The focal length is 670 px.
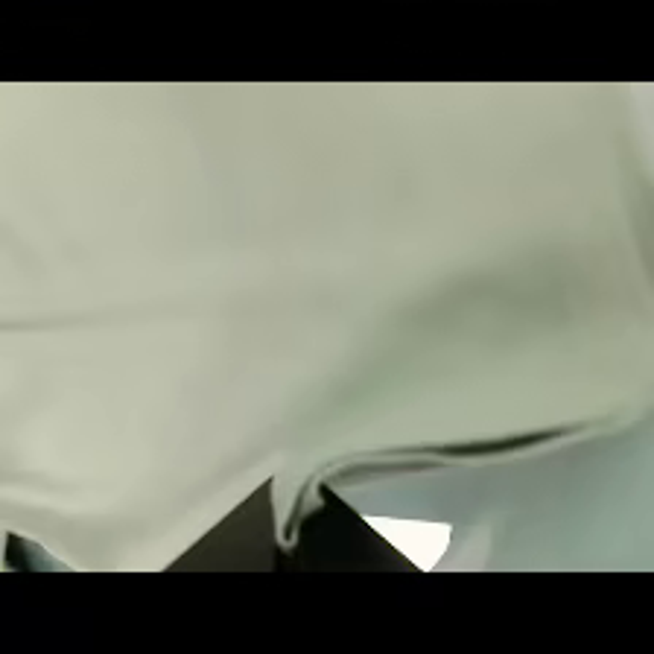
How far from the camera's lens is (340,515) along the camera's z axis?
159 mm
